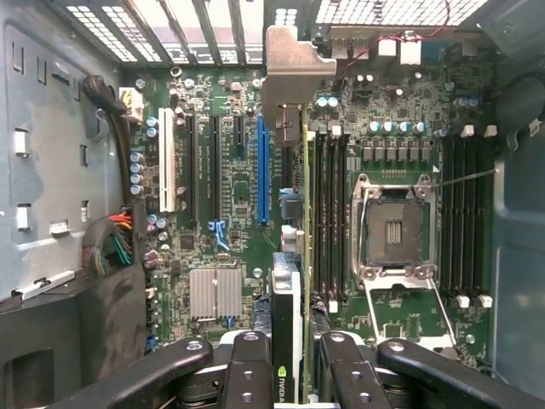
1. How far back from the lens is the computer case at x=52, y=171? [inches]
~7.7 inches.
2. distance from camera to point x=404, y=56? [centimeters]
~26.3 centimeters.
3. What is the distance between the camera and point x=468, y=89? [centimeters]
~29.6 centimeters.
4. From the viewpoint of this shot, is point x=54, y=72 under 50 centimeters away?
Yes.
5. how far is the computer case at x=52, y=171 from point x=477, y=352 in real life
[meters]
~0.372 meters.
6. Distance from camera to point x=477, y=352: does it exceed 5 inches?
Yes.
